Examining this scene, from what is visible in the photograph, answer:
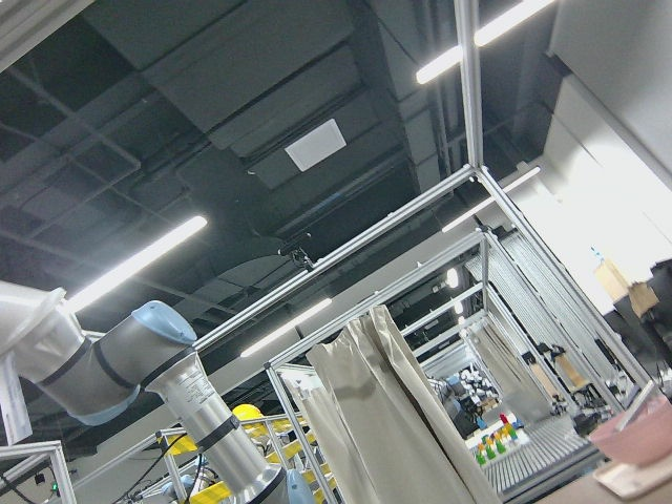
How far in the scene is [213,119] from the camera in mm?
3366

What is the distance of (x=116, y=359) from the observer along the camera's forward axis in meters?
0.85

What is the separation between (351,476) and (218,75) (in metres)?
2.44

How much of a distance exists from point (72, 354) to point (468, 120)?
1.06 m

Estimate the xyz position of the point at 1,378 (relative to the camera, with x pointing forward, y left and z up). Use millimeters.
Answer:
(784, 545, -208)

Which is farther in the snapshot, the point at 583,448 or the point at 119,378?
the point at 583,448

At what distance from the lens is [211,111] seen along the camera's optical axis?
3.30 m

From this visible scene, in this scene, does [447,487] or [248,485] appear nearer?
[248,485]

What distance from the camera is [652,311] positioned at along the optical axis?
199.7cm

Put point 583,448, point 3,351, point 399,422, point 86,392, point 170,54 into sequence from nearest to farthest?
1. point 3,351
2. point 86,392
3. point 583,448
4. point 399,422
5. point 170,54

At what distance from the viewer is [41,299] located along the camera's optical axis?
0.85 m

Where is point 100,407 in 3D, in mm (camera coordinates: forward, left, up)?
(869, 425, -283)

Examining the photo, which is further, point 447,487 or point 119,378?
point 447,487

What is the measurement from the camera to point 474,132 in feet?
4.40

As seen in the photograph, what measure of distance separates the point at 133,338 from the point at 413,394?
53.39 inches

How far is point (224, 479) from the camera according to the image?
0.82 meters

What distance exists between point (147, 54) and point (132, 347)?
233.9 centimetres

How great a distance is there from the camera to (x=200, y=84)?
10.015 feet

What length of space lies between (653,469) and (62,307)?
1212mm

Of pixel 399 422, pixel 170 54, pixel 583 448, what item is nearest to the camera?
pixel 583 448

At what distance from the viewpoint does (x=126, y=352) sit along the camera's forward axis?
33.48 inches

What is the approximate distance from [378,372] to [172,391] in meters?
1.28

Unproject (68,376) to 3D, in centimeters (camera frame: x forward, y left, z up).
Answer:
(85.2, 47.2, -22.2)
